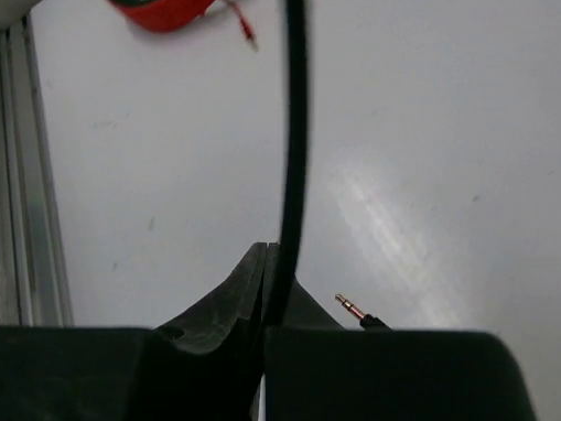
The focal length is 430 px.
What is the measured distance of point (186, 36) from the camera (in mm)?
390

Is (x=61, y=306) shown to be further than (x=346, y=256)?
Yes

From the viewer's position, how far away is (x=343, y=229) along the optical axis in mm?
263

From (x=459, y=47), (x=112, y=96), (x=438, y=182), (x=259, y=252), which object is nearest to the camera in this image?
(x=259, y=252)

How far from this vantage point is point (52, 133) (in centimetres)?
41.5

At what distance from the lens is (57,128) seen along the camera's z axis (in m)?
0.42

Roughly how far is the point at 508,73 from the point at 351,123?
3.94 inches

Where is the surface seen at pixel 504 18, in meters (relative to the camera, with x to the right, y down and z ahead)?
(0.145, -0.125, 0.273)

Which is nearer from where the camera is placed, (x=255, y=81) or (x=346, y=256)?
(x=346, y=256)

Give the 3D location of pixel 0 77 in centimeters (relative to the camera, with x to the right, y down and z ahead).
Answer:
(-33.5, -15.9, 51.1)

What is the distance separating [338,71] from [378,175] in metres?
0.09

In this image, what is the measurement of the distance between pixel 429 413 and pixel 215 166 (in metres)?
0.30

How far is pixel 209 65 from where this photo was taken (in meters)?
0.36

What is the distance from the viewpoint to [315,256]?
264mm

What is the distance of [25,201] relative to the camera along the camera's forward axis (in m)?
0.40

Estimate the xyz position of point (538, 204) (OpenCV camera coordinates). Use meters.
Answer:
(0.136, -0.003, 0.226)

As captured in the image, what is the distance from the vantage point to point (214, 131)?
33.4 centimetres

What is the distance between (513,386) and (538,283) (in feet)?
0.70

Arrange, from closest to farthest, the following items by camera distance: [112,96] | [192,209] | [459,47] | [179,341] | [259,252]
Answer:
[179,341] → [259,252] → [459,47] → [192,209] → [112,96]

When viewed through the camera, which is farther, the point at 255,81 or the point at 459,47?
the point at 255,81

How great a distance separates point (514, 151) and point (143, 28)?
33.6 centimetres

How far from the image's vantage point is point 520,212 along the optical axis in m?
0.23

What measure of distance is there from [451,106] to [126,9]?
0.29m
